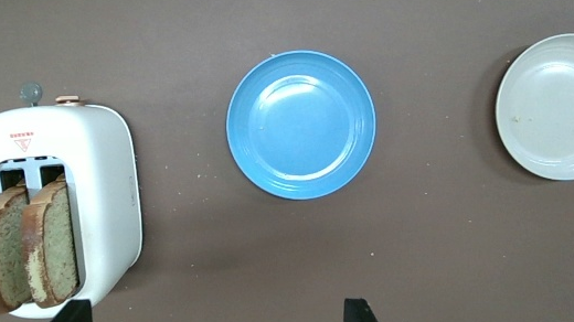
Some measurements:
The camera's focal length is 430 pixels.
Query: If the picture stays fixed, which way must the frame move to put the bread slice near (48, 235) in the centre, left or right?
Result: Left.
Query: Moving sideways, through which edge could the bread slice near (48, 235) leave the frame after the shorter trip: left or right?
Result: Left.
